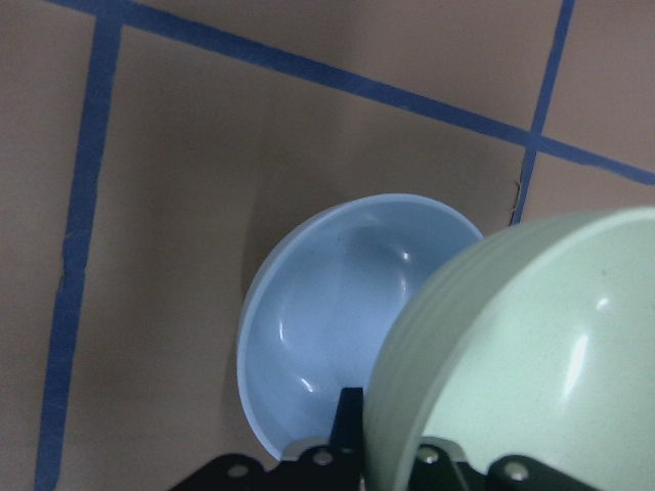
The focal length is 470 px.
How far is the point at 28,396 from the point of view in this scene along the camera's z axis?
20.8cm

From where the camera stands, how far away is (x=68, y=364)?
212 mm

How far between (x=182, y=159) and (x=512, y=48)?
0.650ft

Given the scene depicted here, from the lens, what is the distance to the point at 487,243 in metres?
0.13

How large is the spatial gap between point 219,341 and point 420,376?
0.489 feet

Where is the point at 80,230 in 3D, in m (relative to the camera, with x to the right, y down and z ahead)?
(-0.107, -0.007, 0.204)

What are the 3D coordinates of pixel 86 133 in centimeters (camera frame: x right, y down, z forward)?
(-10.2, -4.8, 19.8)

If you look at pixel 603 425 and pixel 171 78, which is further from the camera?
pixel 171 78

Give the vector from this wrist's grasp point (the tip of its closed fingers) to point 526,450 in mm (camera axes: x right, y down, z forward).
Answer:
(60, 17, 14)

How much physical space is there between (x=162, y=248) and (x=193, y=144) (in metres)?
0.05

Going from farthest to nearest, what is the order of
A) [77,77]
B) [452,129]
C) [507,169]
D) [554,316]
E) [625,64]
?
[625,64] → [507,169] → [452,129] → [77,77] → [554,316]

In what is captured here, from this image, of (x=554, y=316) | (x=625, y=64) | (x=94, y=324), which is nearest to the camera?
(x=554, y=316)

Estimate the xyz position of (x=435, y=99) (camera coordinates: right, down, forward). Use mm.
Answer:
(58, -82, 262)

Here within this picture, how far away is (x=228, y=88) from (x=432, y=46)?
0.372 feet

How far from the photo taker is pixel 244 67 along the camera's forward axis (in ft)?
0.71

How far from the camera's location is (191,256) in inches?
8.84

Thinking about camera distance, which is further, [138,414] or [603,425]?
[138,414]

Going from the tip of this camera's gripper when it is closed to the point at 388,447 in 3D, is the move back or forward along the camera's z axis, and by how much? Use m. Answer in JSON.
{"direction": "back", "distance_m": 0.047}

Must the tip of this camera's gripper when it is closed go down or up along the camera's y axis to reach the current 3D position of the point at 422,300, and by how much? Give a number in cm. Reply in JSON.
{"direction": "up", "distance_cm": 4.3}

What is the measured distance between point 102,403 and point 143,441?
2.9cm

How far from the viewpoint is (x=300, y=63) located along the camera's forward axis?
0.23m

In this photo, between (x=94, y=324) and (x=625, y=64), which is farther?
(x=625, y=64)

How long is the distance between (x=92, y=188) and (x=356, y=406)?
0.14m

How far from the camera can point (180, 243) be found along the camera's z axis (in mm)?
222

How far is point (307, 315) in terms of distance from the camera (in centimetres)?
24.5

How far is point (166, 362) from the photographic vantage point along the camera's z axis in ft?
0.76

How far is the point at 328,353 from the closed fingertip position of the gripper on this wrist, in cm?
9.7
